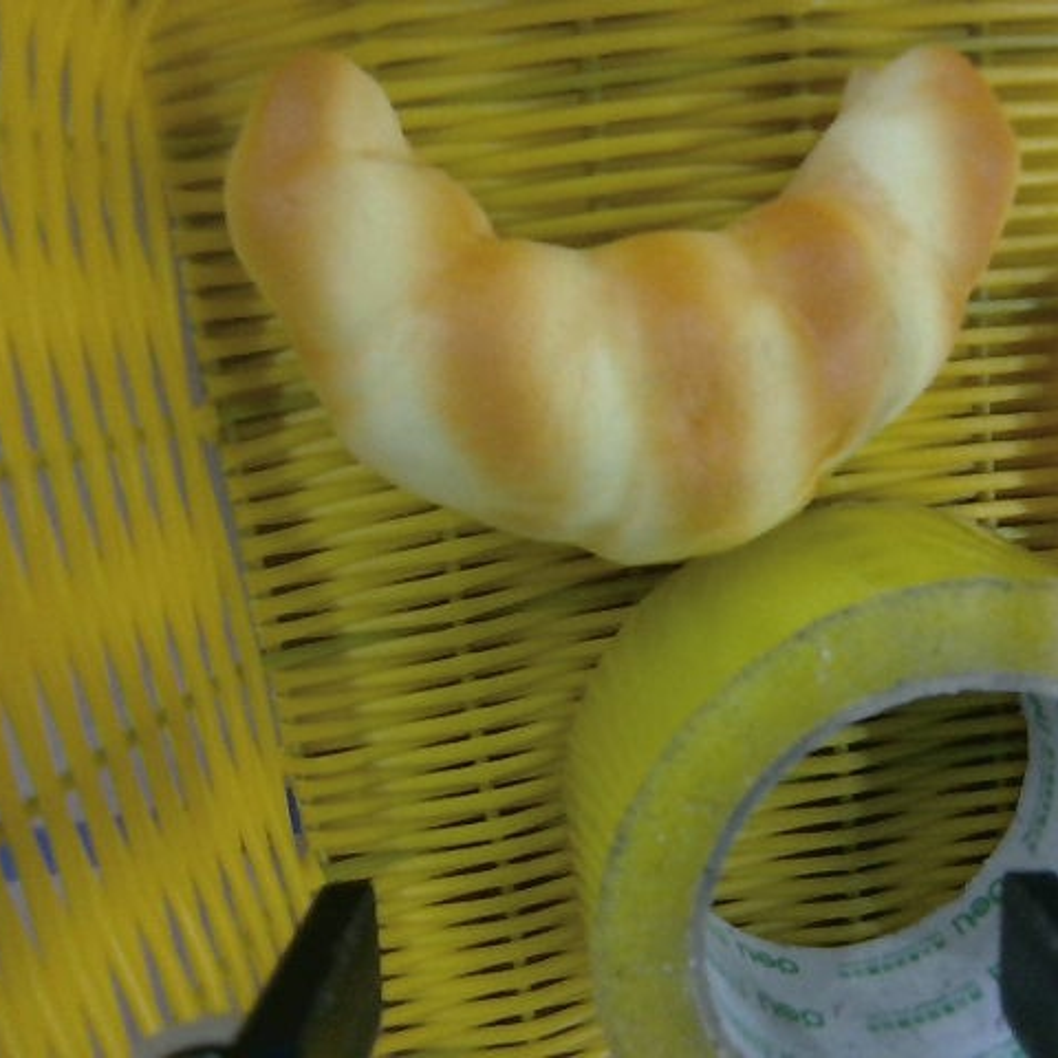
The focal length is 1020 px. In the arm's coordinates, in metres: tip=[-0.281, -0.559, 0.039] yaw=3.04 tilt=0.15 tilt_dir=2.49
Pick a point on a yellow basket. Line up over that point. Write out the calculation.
Yellow basket: pixel (173, 618)
Spot straight below the gripper: (683, 900)
Offset right in the picture ≈ -0.079 m
Offset up in the picture ≈ 0.044 m
Picture right, in the arm's axes = (cos(yaw), sin(yaw)) = (cos(3.04), sin(3.04)) = (-0.995, 0.101)
Picture up, in the arm's axes = (-sin(yaw), cos(yaw)) = (-0.101, -0.995)
Move = offset right × picture right + offset up × picture up = -0.079 × (-0.995, 0.101) + 0.044 × (-0.101, -0.995) = (0.074, -0.052) m
Target = tip + move = (-0.281, -0.559) + (0.074, -0.052) = (-0.207, -0.611) m
Length of the move = √(0.074² + (-0.052)²) = 0.090 m
Lined up before moving (within 0.02 m)? 0.090 ≥ 0.02, so no
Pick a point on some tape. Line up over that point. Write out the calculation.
Tape: pixel (862, 611)
Spot straight below the gripper: (683, 900)
Offset right in the picture ≈ 0.024 m
Offset up in the picture ≈ 0.049 m
Picture right, in the arm's axes = (cos(yaw), sin(yaw)) = (cos(3.04), sin(3.04)) = (-0.995, 0.101)
Picture up, in the arm's axes = (-sin(yaw), cos(yaw)) = (-0.101, -0.995)
Move = offset right × picture right + offset up × picture up = 0.024 × (-0.995, 0.101) + 0.049 × (-0.101, -0.995) = (-0.029, -0.046) m
Target = tip + move = (-0.281, -0.559) + (-0.029, -0.046) = (-0.310, -0.605) m
Length of the move = √((-0.029)² + (-0.046)²) = 0.054 m
Lined up before moving (within 0.02 m)? 0.054 ≥ 0.02, so no
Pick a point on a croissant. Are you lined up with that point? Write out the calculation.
Croissant: pixel (638, 397)
Spot straight below the gripper: (683, 900)
Offset right in the picture ≈ -0.006 m
Offset up in the picture ≈ 0.079 m
Picture right, in the arm's axes = (cos(yaw), sin(yaw)) = (cos(3.04), sin(3.04)) = (-0.995, 0.101)
Picture up, in the arm's axes = (-sin(yaw), cos(yaw)) = (-0.101, -0.995)
Move = offset right × picture right + offset up × picture up = -0.006 × (-0.995, 0.101) + 0.079 × (-0.101, -0.995) = (-0.002, -0.079) m
Target = tip + move = (-0.281, -0.559) + (-0.002, -0.079) = (-0.283, -0.638) m
Length of the move = √((-0.002)² + (-0.079)²) = 0.079 m
Lined up (within 0.02 m)? 0.079 ≥ 0.02, so no
